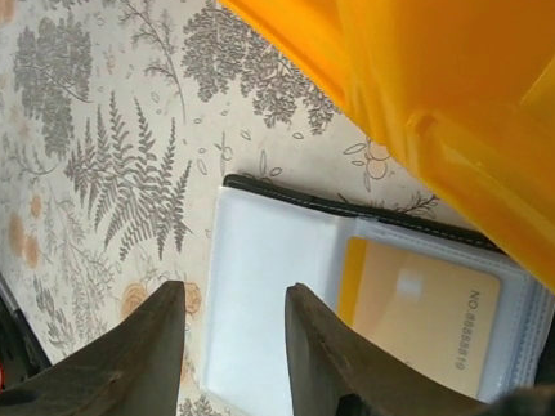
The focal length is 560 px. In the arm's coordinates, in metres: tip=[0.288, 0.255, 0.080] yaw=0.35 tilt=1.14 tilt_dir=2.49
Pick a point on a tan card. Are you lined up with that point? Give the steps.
Tan card: pixel (415, 299)
Where the gripper would land if lowered straight down: (375, 277)
Error right in the picture ~ 0.015 m
Error up in the picture ~ -0.006 m
Picture right, in the arm's axes = (cos(yaw), sin(yaw)) = (cos(0.35), sin(0.35)) = (0.939, 0.343)
Picture up, in the arm's axes = (-sin(yaw), cos(yaw)) = (-0.343, 0.939)
Move = error right * picture right + error up * picture up = 0.015 * (0.939, 0.343) + (-0.006) * (-0.343, 0.939) = (0.016, 0.000) m
New position = tip + move = (0.288, 0.255) + (0.016, 0.000) = (0.304, 0.255) m
Length of the move = sqrt(0.016**2 + 0.000**2) = 0.016 m
Lined up (within 0.02 m)? 0.016 < 0.02, so yes
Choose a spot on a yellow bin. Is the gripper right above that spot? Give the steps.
Yellow bin: pixel (540, 44)
Where the gripper would land if lowered straight down: (375, 277)
Error right in the picture ~ 0.055 m
Error up in the picture ~ 0.065 m
Picture right, in the arm's axes = (cos(yaw), sin(yaw)) = (cos(0.35), sin(0.35)) = (0.939, 0.343)
Picture up, in the arm's axes = (-sin(yaw), cos(yaw)) = (-0.343, 0.939)
Move = error right * picture right + error up * picture up = 0.055 * (0.939, 0.343) + 0.065 * (-0.343, 0.939) = (0.029, 0.080) m
New position = tip + move = (0.288, 0.255) + (0.029, 0.080) = (0.317, 0.335) m
Length of the move = sqrt(0.029**2 + 0.080**2) = 0.085 m
Lined up (within 0.02 m)? 0.085 >= 0.02, so no
